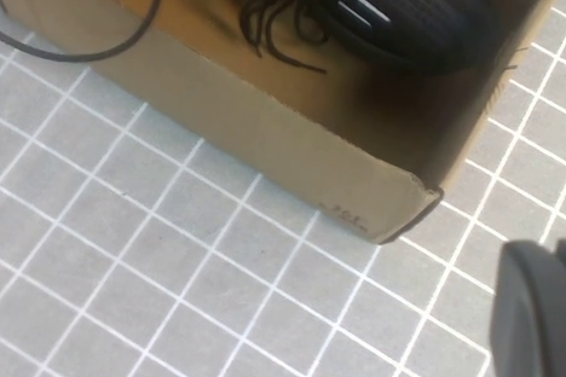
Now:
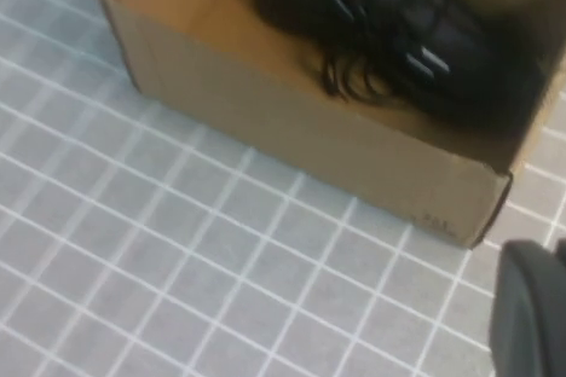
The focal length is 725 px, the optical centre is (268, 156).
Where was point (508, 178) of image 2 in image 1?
[438, 194]
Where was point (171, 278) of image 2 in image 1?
[30, 254]
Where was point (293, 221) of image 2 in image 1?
[185, 195]
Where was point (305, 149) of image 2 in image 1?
[206, 115]
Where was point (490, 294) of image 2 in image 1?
[396, 295]
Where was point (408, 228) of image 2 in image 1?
[315, 215]
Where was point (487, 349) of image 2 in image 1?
[386, 359]
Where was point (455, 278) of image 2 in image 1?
[360, 275]
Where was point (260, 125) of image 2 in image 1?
[155, 80]
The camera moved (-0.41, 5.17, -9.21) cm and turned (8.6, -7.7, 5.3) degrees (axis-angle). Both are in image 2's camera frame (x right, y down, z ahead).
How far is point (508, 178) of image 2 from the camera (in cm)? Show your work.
Match in image 1: (438, 194)
Lens distortion: small
Corrected for the turn = (438, 194) rotated by (-8.6, 7.7, -5.3) degrees = (557, 287)
Parallax in y = 287 - 178 = 109 px
Pixels from centre = 287 - 156 = 131 px
Depth = (focal length · move down - pixels from centre · move ahead) / parallax = (725 · 5.17 - 131 · (-9.21)) / 109 = (3748.25 - (-1206.51)) / 109 = 4954.76 / 109 = 45.5 cm
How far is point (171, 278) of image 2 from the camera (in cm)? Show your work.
Match in image 1: (30, 254)
Lens distortion: small
Corrected for the turn = (30, 254) rotated by (-8.6, 7.7, -5.3) degrees = (143, 380)
Parallax in y = 380 - 278 = 102 px
Pixels from centre = 380 - 156 = 224 px
Depth = (focal length · move down - pixels from centre · move ahead) / parallax = (725 · 5.17 - 224 · (-9.21)) / 102 = (3748.25 - (-2063.04)) / 102 = 5811.29 / 102 = 57.0 cm
